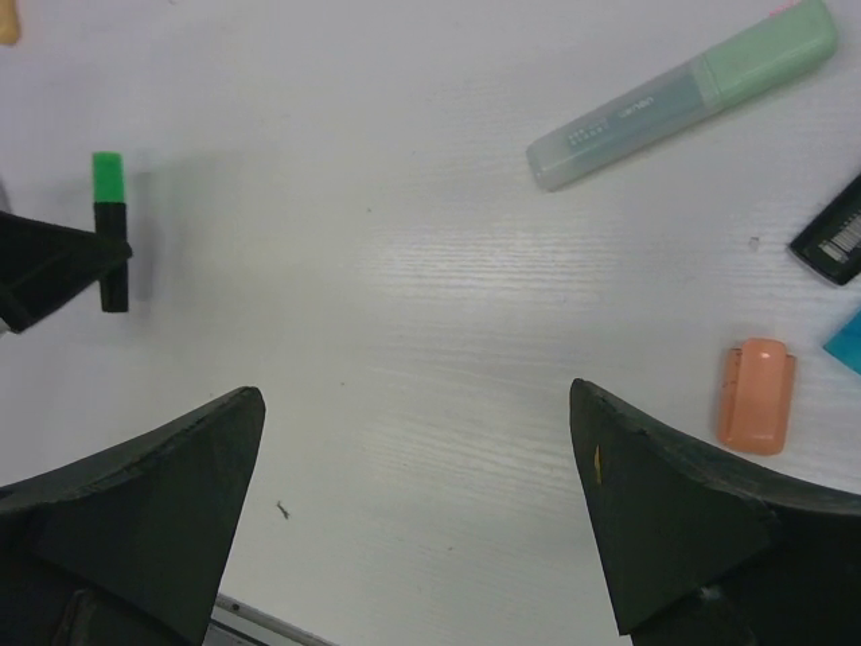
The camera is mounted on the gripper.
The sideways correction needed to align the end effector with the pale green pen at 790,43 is 13.5 cm right.
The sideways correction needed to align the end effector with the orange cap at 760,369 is 12.7 cm right.
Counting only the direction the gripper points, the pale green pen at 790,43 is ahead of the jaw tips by 11.9 cm.
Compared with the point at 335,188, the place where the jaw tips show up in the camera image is lower.
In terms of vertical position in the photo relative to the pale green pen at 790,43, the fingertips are further down.
